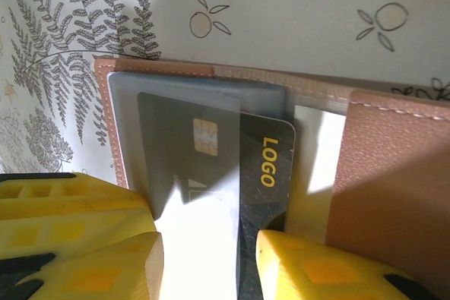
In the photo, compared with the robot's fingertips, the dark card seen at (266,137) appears higher.
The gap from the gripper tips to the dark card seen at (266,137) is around 39 mm.
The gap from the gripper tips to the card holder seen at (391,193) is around 53 mm.
